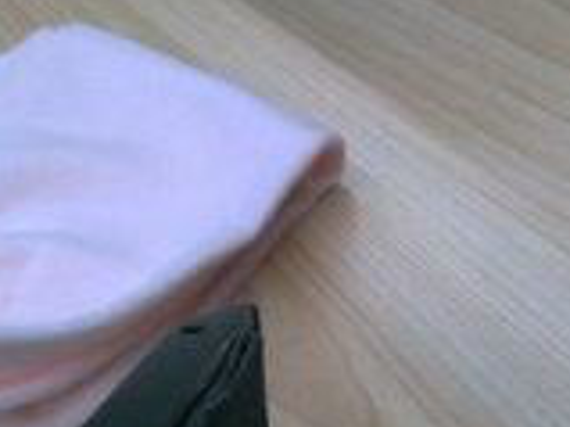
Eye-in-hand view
<question>How much distance lies between the spot at [281, 324] and the cloth near [23, 288], point to point? A rough figure will do.</question>
<answer>roughly 47 millimeters</answer>
<question>How much distance lies between the spot at [313, 163] and the spot at [159, 296], point to point? A rough figure will do.</question>
<answer>roughly 40 millimeters</answer>
<question>How much distance lies between the spot at [349, 80] and the spot at [553, 407], point to point? A rough figure will do.</question>
<answer>roughly 97 millimeters</answer>
<question>How much distance lies between the spot at [306, 217] and the spot at [188, 260], point to point? A rough figure will do.</question>
<answer>roughly 35 millimeters</answer>
<question>In this picture, how far from the camera is the cloth near [23, 288]? A rough figure will do.</question>
<answer>roughly 152 millimeters</answer>
<question>Along the viewing direction, how far away is the spot at [313, 163]? A rough figure will do.</question>
<answer>roughly 159 millimeters</answer>
<question>Looking at this photo, is the spot at [553, 407] farther from the camera than the spot at [281, 324]?</question>
<answer>no</answer>
<question>What's the depth to the spot at [306, 217]? A rough figure will do.</question>
<answer>roughly 173 millimeters</answer>
